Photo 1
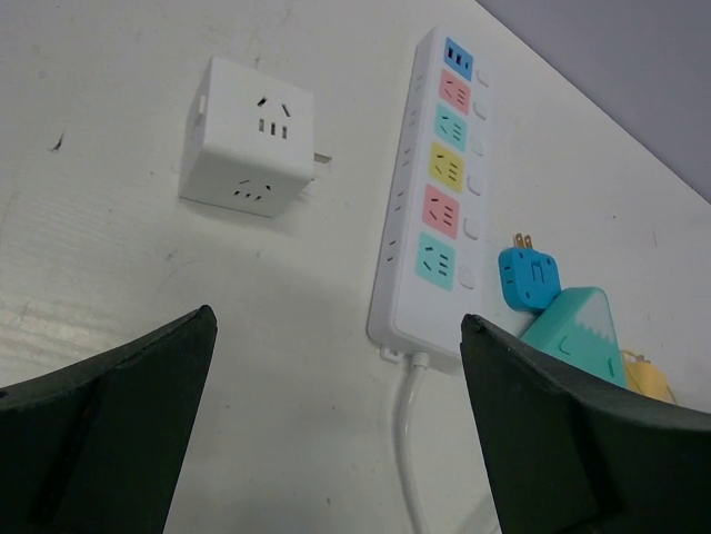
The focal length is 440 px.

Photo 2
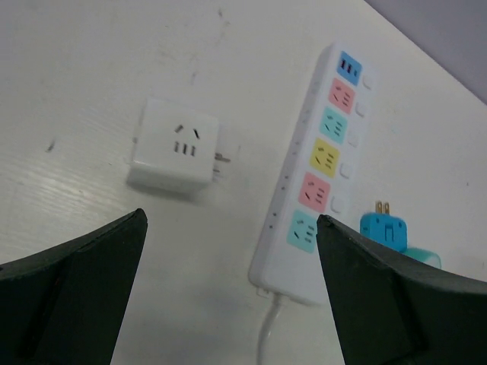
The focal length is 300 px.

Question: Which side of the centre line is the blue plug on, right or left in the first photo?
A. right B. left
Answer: A

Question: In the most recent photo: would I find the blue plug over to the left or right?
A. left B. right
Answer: B

